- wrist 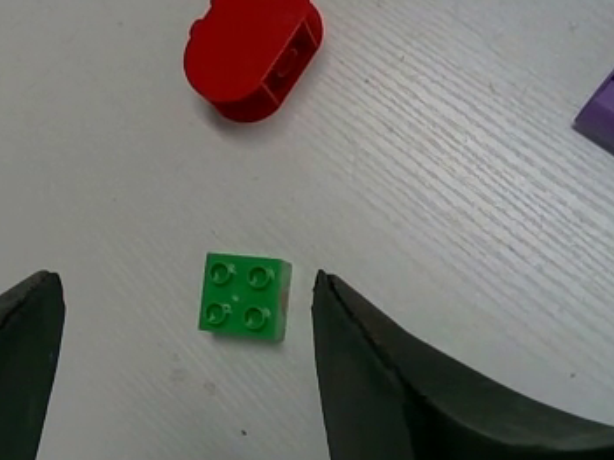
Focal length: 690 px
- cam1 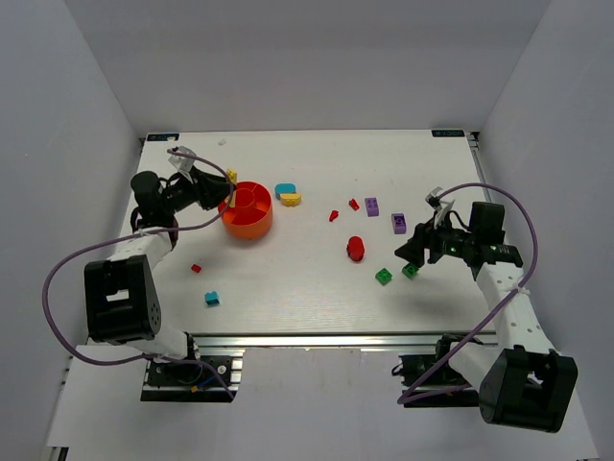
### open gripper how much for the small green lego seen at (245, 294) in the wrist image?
1.3 inches

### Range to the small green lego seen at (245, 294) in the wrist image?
10.7 inches

